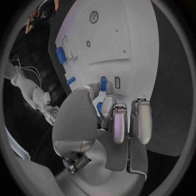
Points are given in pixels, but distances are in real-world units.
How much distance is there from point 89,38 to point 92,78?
0.087 meters

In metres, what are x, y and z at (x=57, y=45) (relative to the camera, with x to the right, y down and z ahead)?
(-0.209, -0.214, 0.184)

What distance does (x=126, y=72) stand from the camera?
9.6 cm

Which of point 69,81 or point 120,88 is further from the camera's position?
point 69,81

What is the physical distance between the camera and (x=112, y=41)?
7.9cm

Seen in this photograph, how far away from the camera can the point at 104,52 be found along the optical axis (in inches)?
3.90

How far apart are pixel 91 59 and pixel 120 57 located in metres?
0.074

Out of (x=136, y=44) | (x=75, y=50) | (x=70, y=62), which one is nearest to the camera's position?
(x=136, y=44)

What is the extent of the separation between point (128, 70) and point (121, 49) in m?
0.035

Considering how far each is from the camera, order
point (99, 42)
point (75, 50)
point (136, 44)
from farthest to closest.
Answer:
point (75, 50) > point (99, 42) > point (136, 44)

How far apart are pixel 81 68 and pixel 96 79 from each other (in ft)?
0.233

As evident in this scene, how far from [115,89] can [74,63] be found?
167mm

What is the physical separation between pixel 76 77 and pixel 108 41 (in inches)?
6.79

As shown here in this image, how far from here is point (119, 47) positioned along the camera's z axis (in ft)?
0.257

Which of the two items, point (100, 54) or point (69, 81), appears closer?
point (100, 54)

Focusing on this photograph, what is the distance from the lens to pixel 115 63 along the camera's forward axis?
0.106 m

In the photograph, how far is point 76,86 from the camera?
24.2 centimetres

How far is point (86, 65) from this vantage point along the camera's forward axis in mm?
156

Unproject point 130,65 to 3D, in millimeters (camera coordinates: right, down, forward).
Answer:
(59, -51, 90)

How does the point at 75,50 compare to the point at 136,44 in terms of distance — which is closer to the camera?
the point at 136,44

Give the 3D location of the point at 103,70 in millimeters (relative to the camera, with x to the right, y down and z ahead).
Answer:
(11, -52, 124)

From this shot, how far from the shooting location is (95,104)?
246mm

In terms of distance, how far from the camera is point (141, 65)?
0.251 feet
